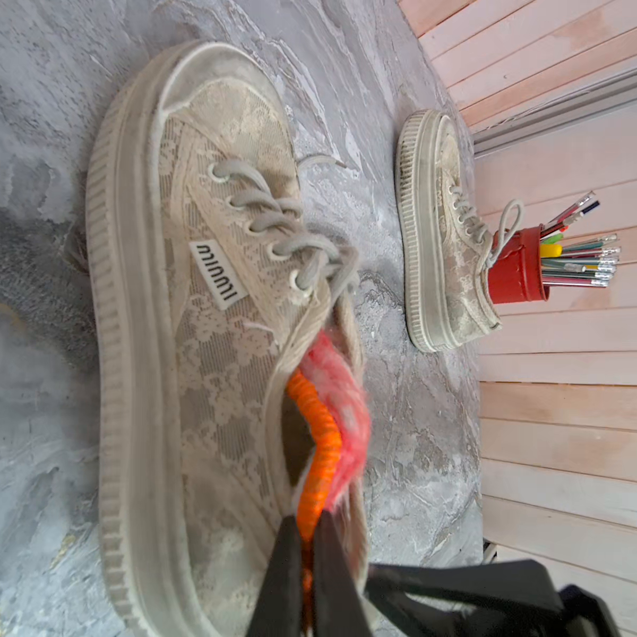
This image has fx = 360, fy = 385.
**How far is the beige sneaker seen at 445,235 from the end of the gripper fingers (centimetres)? Roughly is fine.**
roughly 34 centimetres

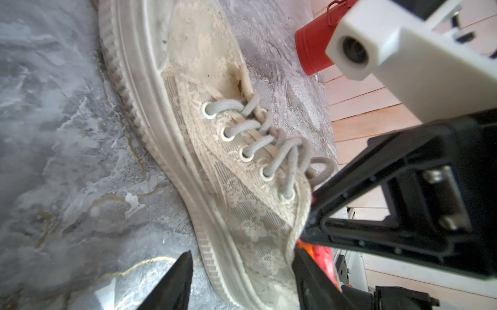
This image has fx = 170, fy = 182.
**How far is the red cup from the end of the gripper fingers (centimetres)? Roughly is fine.**
roughly 37 centimetres

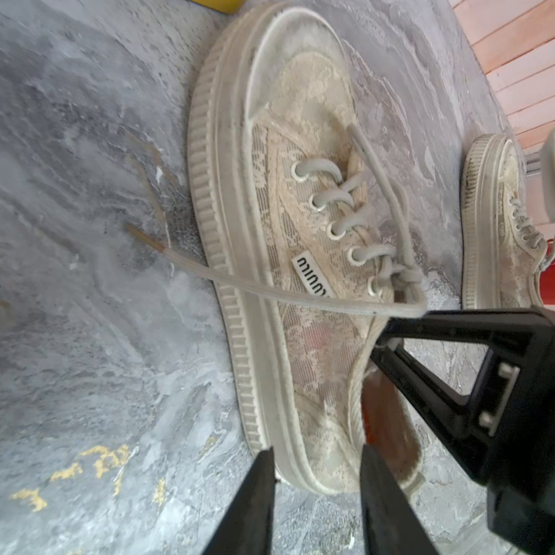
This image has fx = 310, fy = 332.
**How far is the white tag from the end of the gripper fingers (centimetres)? Roughly is fine.**
roughly 8 centimetres

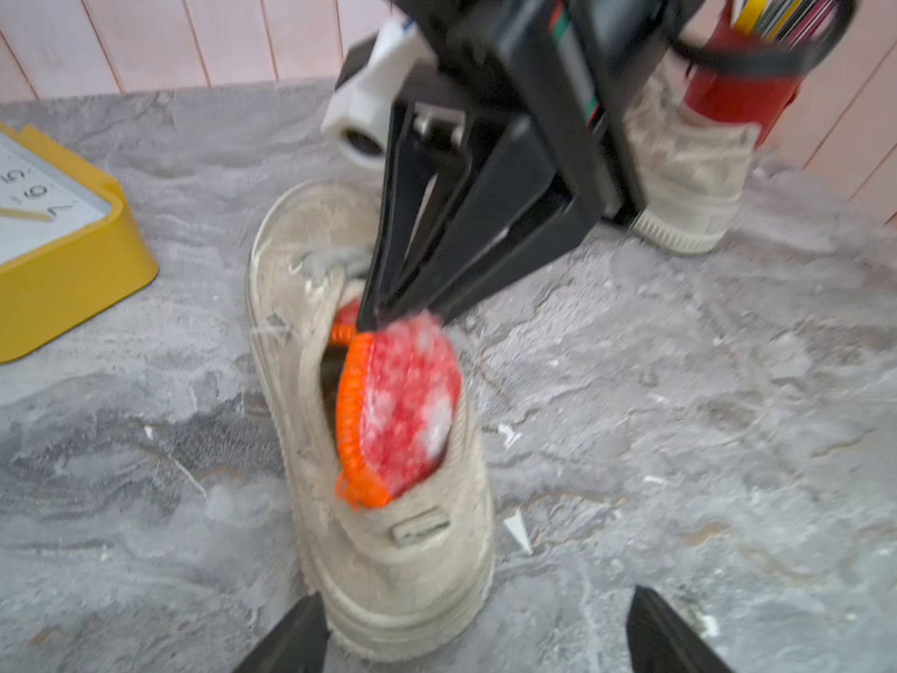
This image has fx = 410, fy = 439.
**How far is the beige shoe seen at 318,229 from the end of the gripper fingers (centimetres)? Roughly is fine.**
roughly 21 centimetres

